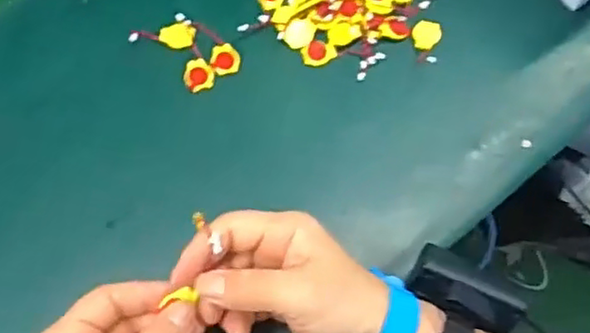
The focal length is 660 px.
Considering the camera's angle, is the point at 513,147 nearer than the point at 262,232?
No

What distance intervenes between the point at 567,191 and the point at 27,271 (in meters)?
0.49

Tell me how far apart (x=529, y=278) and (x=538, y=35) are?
1.360ft

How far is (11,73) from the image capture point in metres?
0.49

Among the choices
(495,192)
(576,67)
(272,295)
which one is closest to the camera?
(272,295)

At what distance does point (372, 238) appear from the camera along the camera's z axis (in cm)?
47.3

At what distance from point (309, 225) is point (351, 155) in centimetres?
12.2

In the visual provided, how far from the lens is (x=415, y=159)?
0.48 m

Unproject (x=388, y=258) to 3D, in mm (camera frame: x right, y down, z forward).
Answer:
(66, 65, 463)

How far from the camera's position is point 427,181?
473mm

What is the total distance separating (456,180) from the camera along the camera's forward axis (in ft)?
1.53

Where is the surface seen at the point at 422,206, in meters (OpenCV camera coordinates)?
(0.091, 0.028, 0.470)

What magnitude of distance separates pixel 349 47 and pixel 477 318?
0.23 meters

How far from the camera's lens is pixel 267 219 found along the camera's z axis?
15.07 inches

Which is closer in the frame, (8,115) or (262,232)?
(262,232)

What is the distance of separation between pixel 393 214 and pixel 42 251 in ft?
0.85

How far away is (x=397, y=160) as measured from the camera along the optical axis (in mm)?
483

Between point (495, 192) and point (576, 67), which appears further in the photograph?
point (576, 67)

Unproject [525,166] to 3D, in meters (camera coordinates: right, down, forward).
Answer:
(0.165, 0.000, 0.471)

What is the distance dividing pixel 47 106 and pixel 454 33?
31.4cm

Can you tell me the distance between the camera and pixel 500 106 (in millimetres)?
493

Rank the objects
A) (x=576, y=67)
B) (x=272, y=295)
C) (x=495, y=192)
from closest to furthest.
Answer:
(x=272, y=295) → (x=495, y=192) → (x=576, y=67)

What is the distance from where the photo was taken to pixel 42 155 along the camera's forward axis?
0.50m
